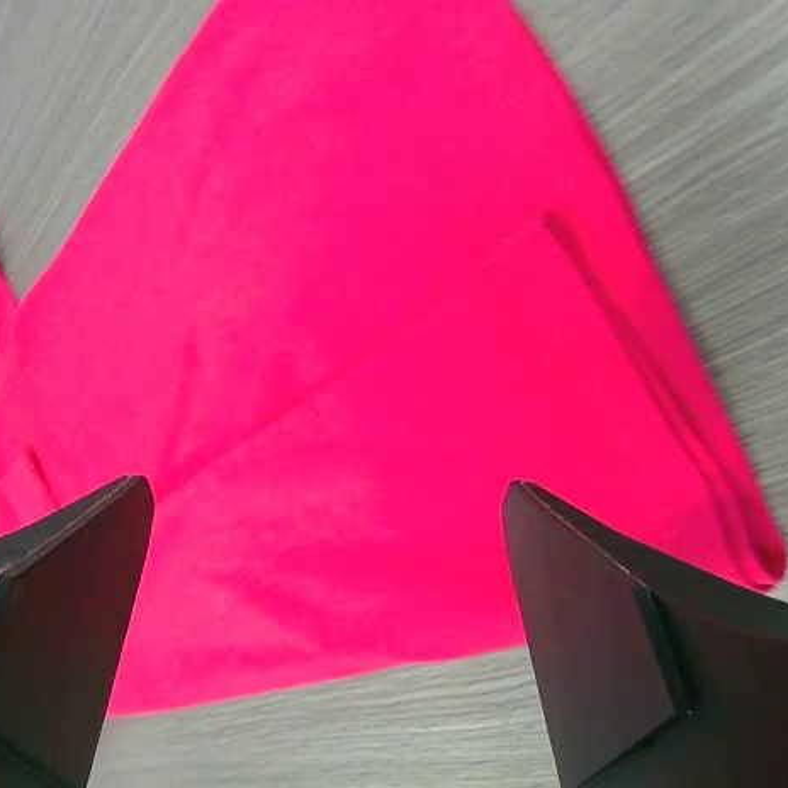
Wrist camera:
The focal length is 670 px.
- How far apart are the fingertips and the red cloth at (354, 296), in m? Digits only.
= 0.159
